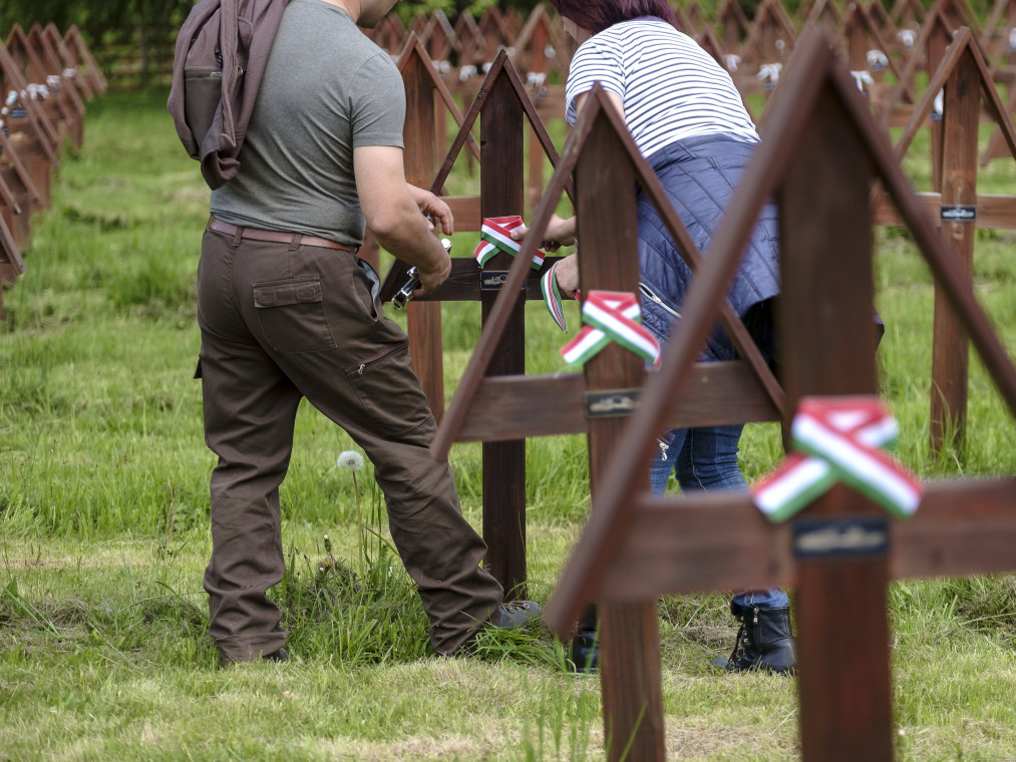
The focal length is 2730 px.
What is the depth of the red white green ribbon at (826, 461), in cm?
276.0
